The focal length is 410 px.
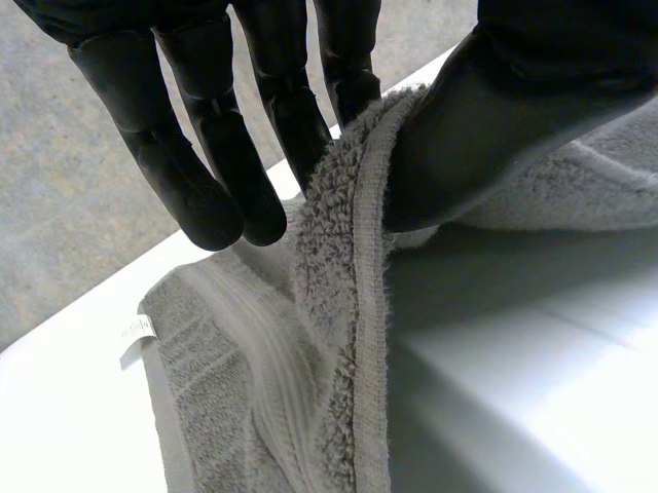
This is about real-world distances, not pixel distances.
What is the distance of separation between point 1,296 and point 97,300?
14.6 cm

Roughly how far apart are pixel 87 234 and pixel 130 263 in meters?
0.075

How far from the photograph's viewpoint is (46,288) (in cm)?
61.1

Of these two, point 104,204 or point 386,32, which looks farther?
point 386,32

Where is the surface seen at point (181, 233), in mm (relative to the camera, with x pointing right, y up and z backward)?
(-237, 26, -644)

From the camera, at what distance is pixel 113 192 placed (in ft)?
2.026

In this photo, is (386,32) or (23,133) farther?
(386,32)

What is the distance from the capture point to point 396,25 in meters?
0.755

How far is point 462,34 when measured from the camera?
824 mm

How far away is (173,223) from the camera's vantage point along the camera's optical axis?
0.665 meters

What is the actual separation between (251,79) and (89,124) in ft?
0.835

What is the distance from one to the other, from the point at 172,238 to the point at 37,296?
214 mm

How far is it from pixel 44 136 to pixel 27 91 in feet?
0.192

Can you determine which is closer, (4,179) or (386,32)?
(4,179)

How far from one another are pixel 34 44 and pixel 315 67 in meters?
0.408

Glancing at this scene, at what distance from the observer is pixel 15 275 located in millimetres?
590

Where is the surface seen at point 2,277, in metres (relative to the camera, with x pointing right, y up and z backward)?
(-0.478, -0.041, -0.583)

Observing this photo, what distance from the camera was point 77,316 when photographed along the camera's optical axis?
56.5cm

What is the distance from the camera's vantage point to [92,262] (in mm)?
629

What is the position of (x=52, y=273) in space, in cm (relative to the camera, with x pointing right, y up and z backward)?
(-42.2, -3.6, -60.9)

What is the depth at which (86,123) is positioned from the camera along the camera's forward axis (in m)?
0.581
